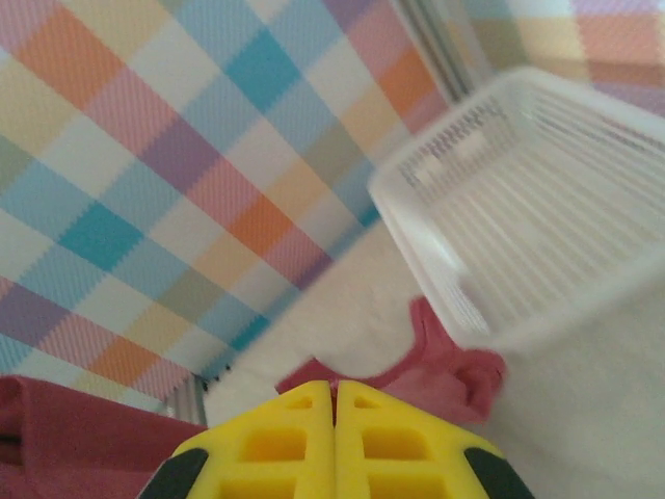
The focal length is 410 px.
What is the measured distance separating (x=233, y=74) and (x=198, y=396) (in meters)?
0.55

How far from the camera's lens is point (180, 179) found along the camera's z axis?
2.031 feet

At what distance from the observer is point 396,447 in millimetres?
72

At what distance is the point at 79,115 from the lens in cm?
53.3

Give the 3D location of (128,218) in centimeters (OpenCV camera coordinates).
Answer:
(-30.2, -4.9, 61.6)

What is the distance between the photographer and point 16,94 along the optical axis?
1.637ft

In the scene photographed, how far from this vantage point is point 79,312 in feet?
2.13

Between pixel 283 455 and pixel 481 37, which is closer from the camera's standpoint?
pixel 283 455

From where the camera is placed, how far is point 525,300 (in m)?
0.46

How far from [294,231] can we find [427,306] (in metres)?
0.32

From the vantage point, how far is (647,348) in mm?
363

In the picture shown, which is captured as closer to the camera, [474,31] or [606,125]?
[606,125]

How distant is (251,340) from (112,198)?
0.37 metres

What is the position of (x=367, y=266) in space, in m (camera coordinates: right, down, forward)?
(0.064, 0.025, 0.660)

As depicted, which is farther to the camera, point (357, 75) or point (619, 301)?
point (357, 75)

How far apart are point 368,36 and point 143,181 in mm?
408

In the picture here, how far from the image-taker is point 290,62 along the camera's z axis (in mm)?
605
